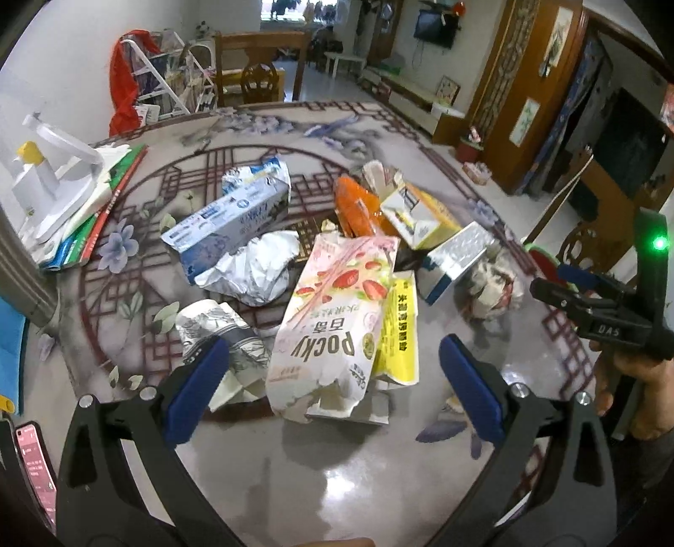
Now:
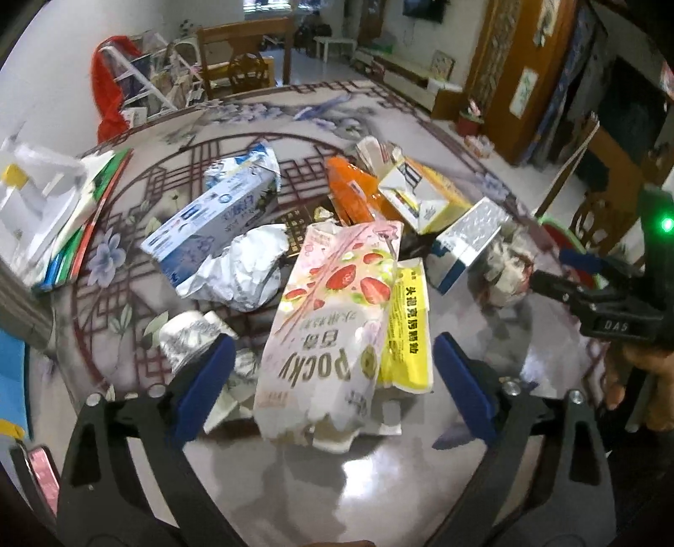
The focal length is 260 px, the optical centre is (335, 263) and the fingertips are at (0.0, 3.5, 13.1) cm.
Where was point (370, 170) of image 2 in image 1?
[373, 190]
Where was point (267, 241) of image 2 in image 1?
[281, 245]
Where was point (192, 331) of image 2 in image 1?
[210, 317]
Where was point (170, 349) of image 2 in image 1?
[185, 332]
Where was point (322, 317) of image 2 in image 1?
[330, 309]
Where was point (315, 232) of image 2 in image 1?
[323, 241]
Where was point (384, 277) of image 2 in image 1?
[382, 281]
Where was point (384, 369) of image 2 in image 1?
[378, 358]
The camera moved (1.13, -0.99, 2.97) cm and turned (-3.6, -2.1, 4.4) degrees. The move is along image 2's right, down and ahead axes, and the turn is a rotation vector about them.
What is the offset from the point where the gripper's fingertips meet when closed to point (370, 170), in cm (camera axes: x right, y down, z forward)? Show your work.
In image 1: (373, 190)
Lens distortion: small
Corrected for the turn = (373, 190) rotated by (3.6, 2.1, -4.4) degrees = (377, 168)
Shift in x = 377 - 370 = 7 px, too small to triangulate
Depth by eye ≈ 27.0 cm
Right of the camera ≈ 3.8 cm
Down from the camera ≈ -10.2 cm
Offset = (right, down, depth) - fingertips = (3.8, -10.2, 27.0) - (0.0, 3.5, 13.1) = (3.8, -13.7, 13.9) cm
Would the fingertips close on that exact spot? no
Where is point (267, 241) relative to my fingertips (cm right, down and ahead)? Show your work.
In image 1: (281, 245)
Lens distortion: small
Corrected for the turn = (281, 245) rotated by (3.6, 2.1, -4.4) degrees = (289, 233)
Shift in x = 289 - 267 = 22 px
Pixels from centre = 289 - 335 = -46 px
Depth = (focal length * move right - pixels from centre * move ahead) / shift = (260 * 1.13 - (-46) * 2.97) / 22 = (293.8 - (-136.62)) / 22 = 430.42 / 22 = 19.6 cm
Right of the camera ≈ -5.3 cm
Down from the camera ≈ -1.7 cm
Offset = (right, down, depth) - fingertips = (-5.3, -1.7, 19.6) - (0.0, 3.5, 13.1) = (-5.3, -5.2, 6.5) cm
Would the fingertips close on that exact spot? no
